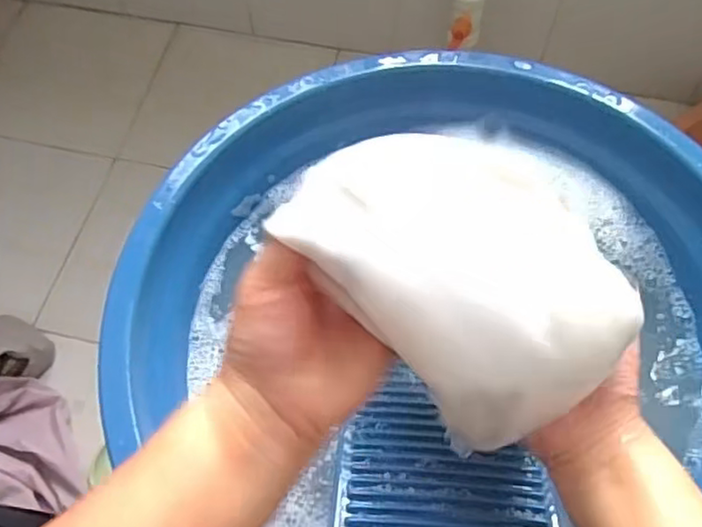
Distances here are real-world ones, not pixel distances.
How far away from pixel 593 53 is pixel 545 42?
0.261 feet

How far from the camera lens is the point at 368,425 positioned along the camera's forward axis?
487 millimetres

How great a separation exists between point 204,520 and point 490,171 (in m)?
0.190

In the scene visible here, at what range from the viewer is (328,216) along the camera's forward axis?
266 mm

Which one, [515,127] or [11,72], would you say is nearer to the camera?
[515,127]

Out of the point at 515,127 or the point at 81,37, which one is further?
the point at 81,37

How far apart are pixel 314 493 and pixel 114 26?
1031 millimetres

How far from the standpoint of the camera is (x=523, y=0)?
101.1 centimetres

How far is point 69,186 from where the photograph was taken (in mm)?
1022

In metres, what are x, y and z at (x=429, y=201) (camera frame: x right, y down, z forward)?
(0.032, -0.025, 0.264)

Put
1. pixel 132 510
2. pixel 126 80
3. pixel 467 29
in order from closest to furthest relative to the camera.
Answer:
pixel 132 510 → pixel 467 29 → pixel 126 80

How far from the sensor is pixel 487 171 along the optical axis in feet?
0.931

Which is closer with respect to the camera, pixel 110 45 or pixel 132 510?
pixel 132 510

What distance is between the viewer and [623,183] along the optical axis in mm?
564

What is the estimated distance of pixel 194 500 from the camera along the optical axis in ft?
0.869

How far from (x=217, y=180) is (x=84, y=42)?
826 millimetres

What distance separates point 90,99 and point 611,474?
1060mm

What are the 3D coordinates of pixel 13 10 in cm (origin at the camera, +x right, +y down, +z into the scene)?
(-64.8, -48.6, 124.4)

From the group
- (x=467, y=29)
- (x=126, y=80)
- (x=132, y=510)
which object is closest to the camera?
(x=132, y=510)

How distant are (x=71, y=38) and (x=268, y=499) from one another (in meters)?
1.159

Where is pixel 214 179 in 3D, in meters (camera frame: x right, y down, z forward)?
(-0.113, -0.069, 0.536)

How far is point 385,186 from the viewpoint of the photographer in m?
0.266

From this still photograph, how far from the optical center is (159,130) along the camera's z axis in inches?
43.00
